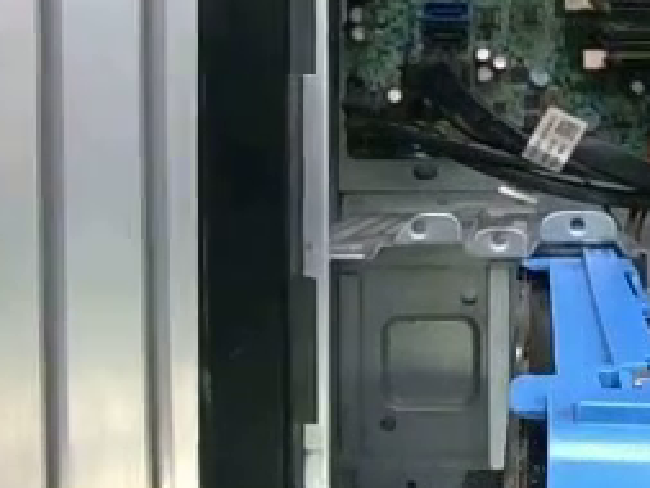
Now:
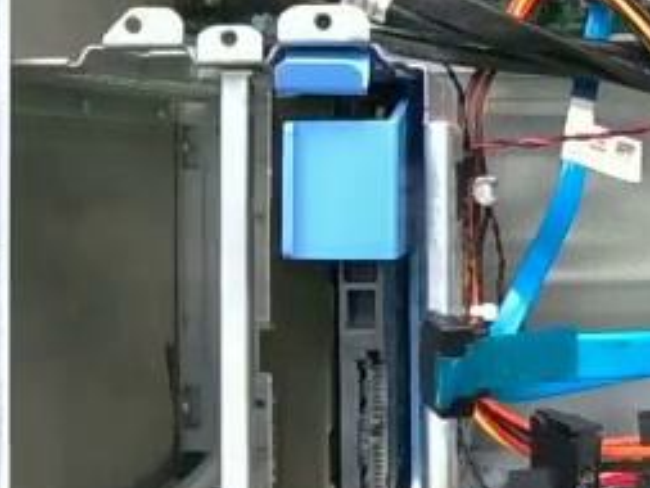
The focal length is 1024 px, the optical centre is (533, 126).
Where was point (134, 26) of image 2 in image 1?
[420, 228]
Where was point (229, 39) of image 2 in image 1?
[499, 239]
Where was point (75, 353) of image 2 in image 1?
hidden
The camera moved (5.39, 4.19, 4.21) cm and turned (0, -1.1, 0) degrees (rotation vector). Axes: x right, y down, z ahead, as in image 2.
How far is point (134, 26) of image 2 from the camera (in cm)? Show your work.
Same point in image 1: (420, 228)
Lens distortion: small
Without the rotation = (420, 228) rotated by (0, 1.1, 0) degrees = (440, 228)
Disparity in x = 440 - 134 = 306 px
Pixels from centre = 440 - 533 = -93 px
Depth = (focal length * move right - pixels from centre * move ahead) / disparity = (1024 * 5.39 - (-93) * 4.21) / 306 = (5519.36 - (-391.53)) / 306 = 5910.89 / 306 = 19.3 cm
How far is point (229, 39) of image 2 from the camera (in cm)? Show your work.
Same point in image 1: (499, 239)
Lens distortion: small
Without the rotation = (499, 239) rotated by (0, 1.1, 0) degrees = (519, 239)
Disparity in x = 519 - 229 = 290 px
Pixels from centre = 519 - 533 = -14 px
Depth = (focal length * move right - pixels from centre * move ahead) / disparity = (1024 * 5.39 - (-14) * 4.21) / 290 = (5519.36 - (-58.94)) / 290 = 5578.3 / 290 = 19.2 cm
